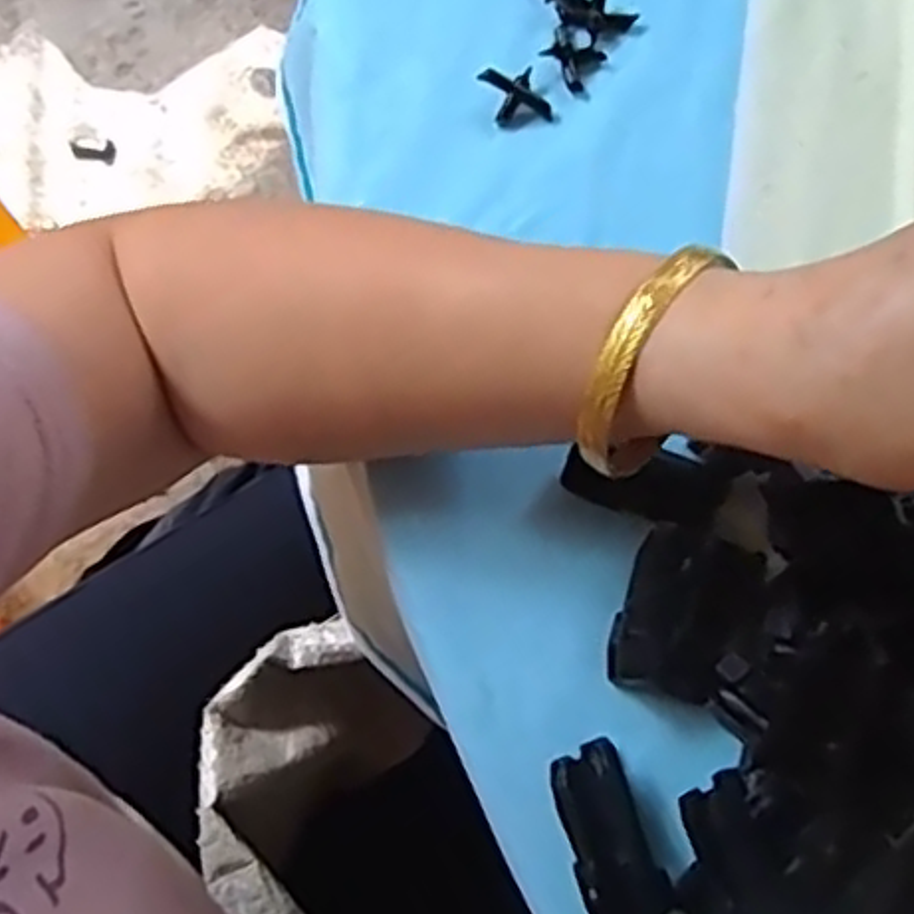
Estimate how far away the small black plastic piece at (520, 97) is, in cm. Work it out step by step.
Endpoints: (477, 76), (553, 120)
Real size ≈ 3.0 cm
Size in pixels = √((553 − 477)² + (120 − 76)²) = 88 px
Focal length ≈ 1130 px
Depth = focal length × real size ÷ size in pixels = 1130 × 3.0 ÷ 88 = 38.5 cm
